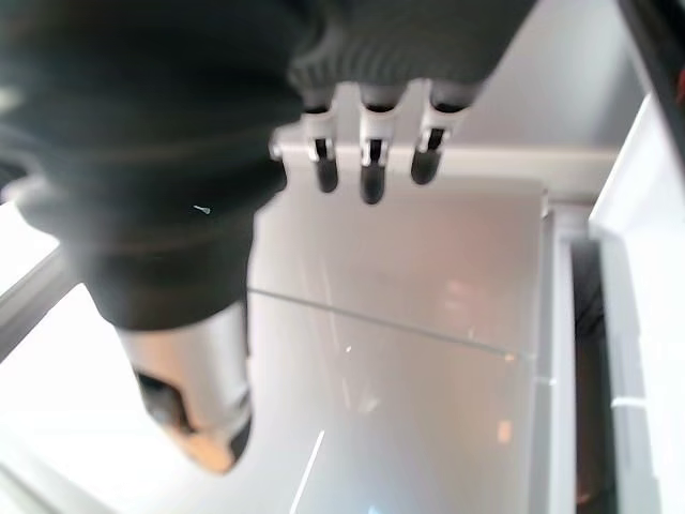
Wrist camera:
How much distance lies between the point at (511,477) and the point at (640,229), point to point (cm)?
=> Estimated: 41 cm.
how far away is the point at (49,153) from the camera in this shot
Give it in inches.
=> I'd estimate 2 in.
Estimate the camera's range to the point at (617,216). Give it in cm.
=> Close to 55 cm.
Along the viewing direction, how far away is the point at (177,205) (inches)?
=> The depth is 2 in.
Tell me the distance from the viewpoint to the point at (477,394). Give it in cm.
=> About 45 cm from the camera.
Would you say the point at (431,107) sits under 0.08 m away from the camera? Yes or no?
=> No.
